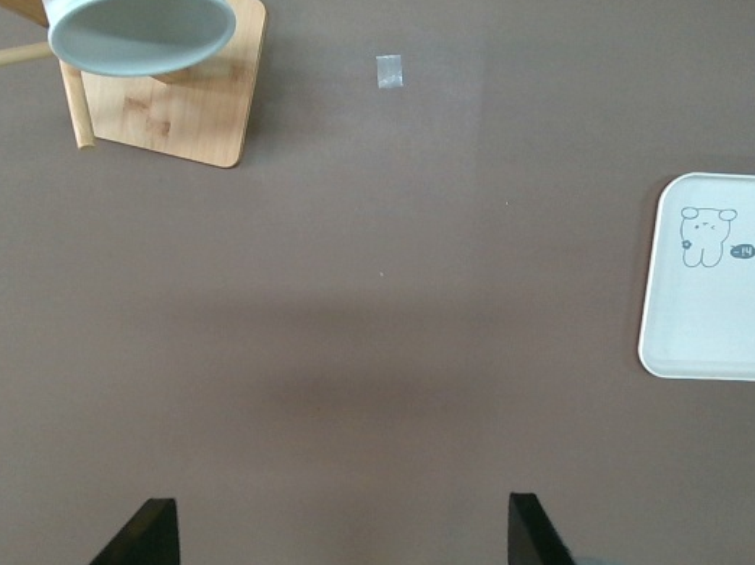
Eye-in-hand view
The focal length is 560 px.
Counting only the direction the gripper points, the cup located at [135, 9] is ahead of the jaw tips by 18 centimetres.
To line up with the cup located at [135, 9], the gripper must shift left.
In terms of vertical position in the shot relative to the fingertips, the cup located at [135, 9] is further up.
